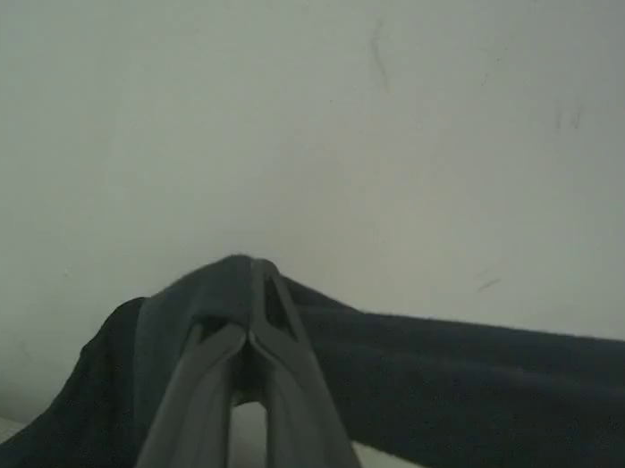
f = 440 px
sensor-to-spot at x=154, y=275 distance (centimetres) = 27.6
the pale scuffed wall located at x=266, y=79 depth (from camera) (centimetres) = 21.0
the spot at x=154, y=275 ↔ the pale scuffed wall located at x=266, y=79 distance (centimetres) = 14.5
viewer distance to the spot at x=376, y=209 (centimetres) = 24.3
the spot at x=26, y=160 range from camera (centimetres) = 23.8
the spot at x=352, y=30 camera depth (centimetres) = 19.7
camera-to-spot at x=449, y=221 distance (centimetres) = 24.5
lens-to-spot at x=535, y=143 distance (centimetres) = 22.1
